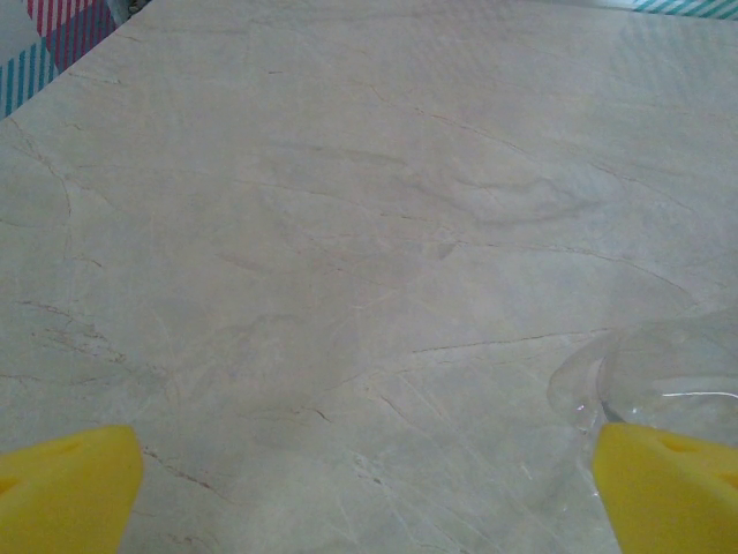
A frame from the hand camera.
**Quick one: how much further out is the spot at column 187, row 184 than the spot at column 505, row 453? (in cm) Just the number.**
7.8

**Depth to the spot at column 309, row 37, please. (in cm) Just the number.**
32.0

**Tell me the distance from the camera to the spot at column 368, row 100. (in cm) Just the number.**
26.9

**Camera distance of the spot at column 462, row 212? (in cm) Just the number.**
21.1

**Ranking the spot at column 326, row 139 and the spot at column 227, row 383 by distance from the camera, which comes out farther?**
spot at column 326, row 139

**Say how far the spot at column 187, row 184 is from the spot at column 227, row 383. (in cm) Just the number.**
11.2

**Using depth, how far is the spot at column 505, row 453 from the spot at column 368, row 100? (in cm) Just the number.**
20.9

